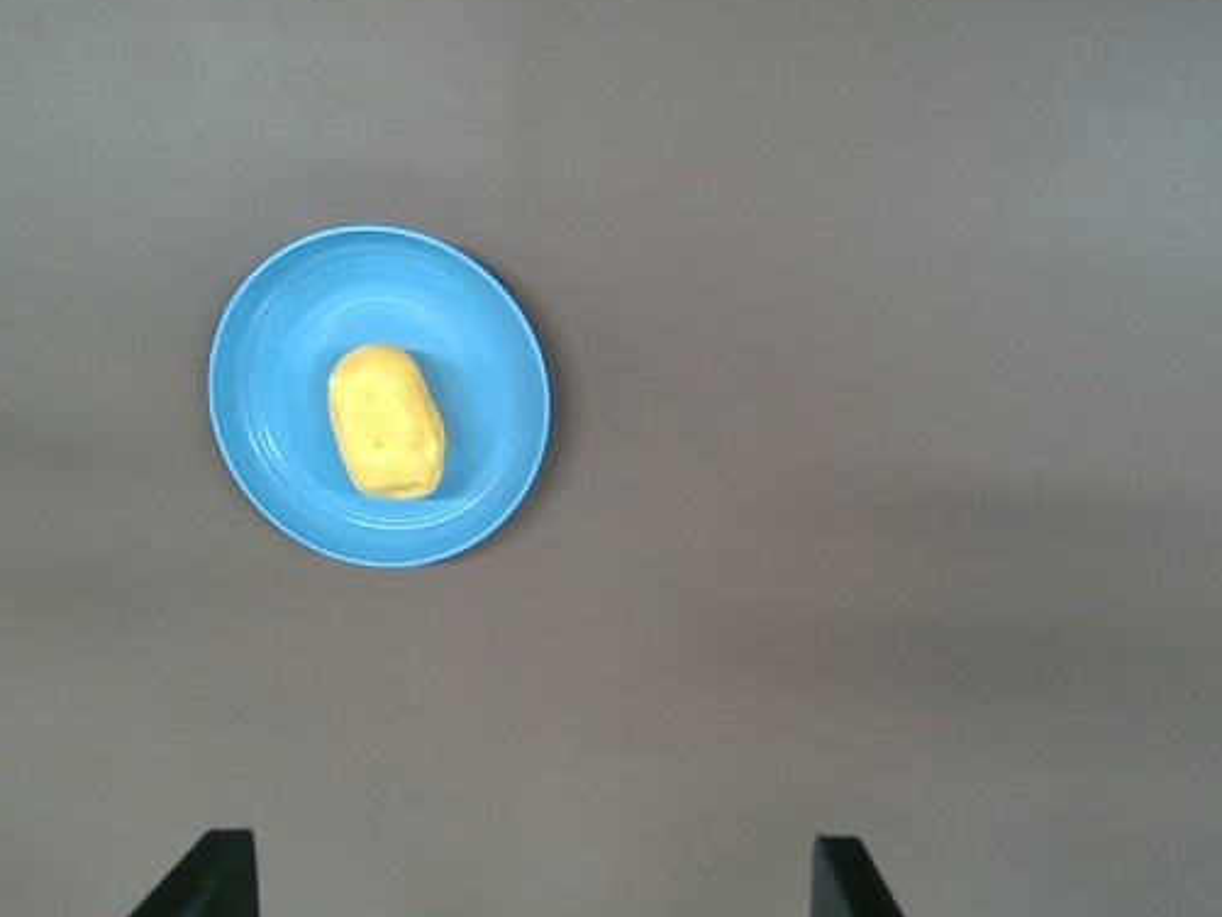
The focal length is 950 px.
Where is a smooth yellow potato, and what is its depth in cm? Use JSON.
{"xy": [386, 423], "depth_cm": 52.1}
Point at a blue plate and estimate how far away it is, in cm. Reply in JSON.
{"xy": [337, 291], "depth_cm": 54.5}
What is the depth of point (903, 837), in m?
0.64
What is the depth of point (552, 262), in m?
0.54
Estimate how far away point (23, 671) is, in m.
0.63
